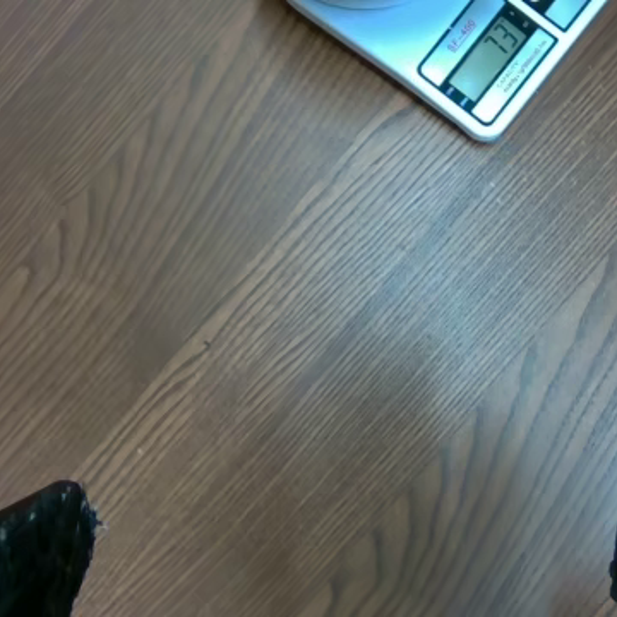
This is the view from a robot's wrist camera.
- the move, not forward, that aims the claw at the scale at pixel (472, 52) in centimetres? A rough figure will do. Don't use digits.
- Seven centimetres right, six centimetres up
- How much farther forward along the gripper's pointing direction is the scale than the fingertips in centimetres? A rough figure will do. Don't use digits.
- Twenty-nine centimetres
